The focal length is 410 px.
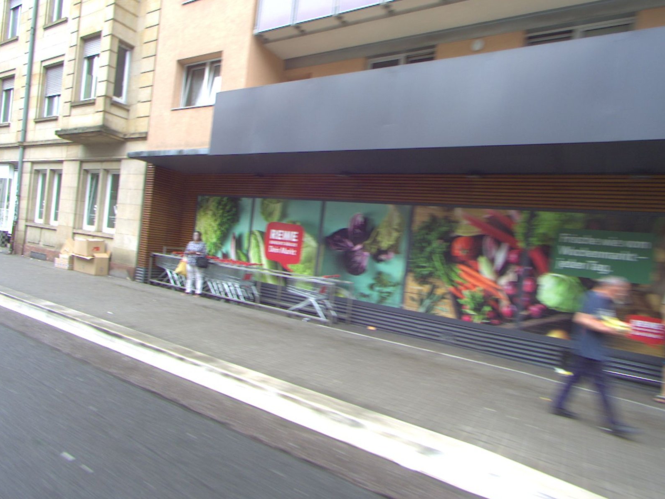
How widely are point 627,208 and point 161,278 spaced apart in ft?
35.0

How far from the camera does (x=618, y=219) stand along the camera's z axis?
6553mm

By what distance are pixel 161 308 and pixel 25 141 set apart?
1184 cm

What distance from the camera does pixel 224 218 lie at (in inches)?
442

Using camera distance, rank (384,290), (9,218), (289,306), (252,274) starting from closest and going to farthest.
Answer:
(384,290) → (289,306) → (252,274) → (9,218)

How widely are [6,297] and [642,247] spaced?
1111cm

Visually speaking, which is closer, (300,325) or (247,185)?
(300,325)

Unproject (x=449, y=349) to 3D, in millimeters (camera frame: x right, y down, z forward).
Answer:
(2181, 1797, 7643)

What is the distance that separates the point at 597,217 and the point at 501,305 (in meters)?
2.05

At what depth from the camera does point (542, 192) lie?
23.5 ft

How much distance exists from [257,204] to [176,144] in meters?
2.52

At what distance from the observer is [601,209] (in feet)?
21.9

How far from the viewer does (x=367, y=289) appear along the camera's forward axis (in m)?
8.83

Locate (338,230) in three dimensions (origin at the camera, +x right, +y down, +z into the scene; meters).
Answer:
(0.14, -0.42, 9.32)

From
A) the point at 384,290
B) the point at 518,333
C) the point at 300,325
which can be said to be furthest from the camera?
the point at 384,290

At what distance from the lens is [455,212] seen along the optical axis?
26.0 ft

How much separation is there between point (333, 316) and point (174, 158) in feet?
17.2

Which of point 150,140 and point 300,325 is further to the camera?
point 150,140

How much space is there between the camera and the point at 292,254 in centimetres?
993

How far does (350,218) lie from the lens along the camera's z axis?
914 centimetres

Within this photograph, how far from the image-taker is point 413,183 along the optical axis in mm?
8361

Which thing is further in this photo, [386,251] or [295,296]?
[295,296]

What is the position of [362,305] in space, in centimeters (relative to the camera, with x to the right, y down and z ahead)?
(65, 115, 883)
